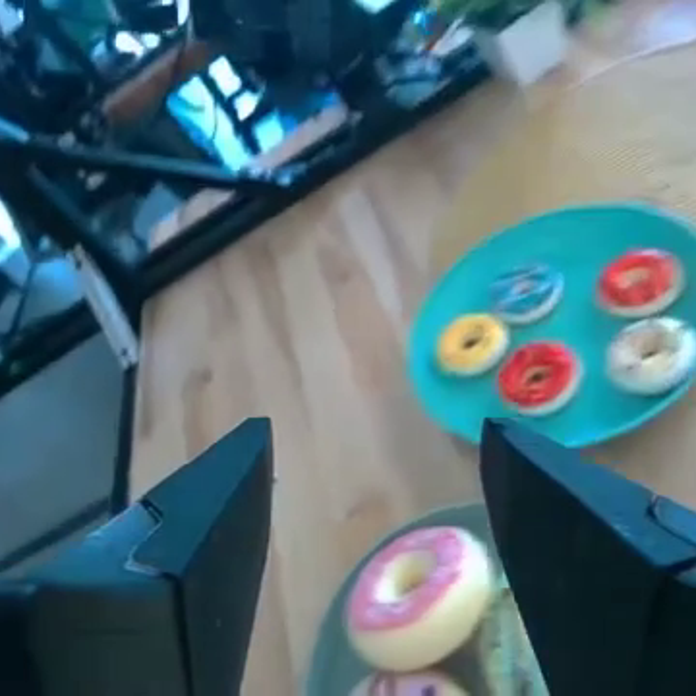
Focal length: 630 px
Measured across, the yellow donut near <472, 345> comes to five centimetres.
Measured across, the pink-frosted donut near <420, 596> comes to eight centimetres.
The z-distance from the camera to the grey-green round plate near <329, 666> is thirty-five centimetres.
